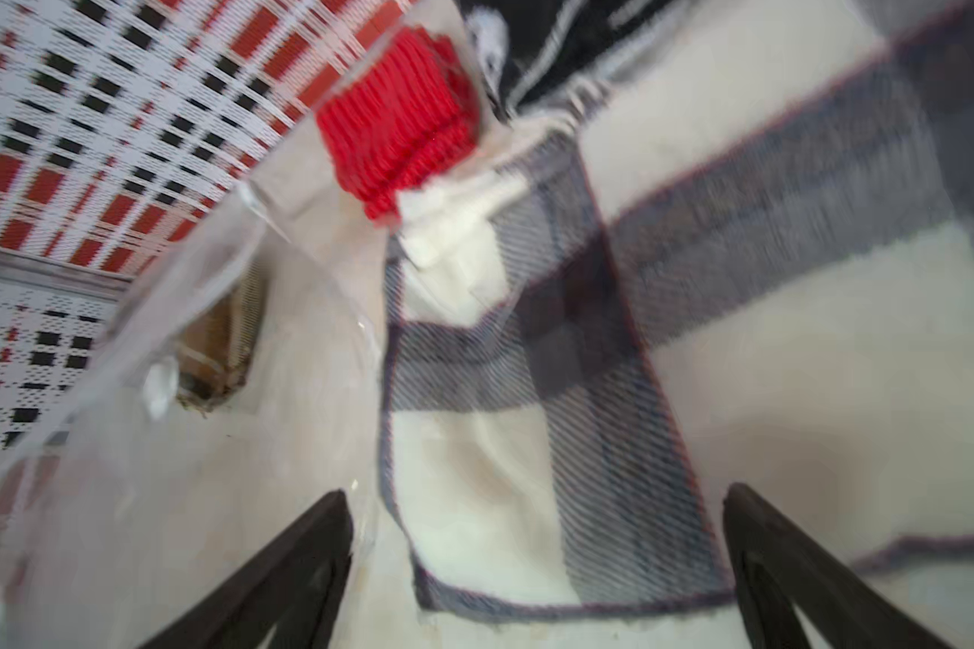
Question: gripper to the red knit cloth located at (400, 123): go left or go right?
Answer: Left, no doubt.

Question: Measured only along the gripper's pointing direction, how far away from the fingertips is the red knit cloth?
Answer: 24.8 cm more.

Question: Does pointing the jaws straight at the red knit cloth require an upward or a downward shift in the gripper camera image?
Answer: Move the hand up.

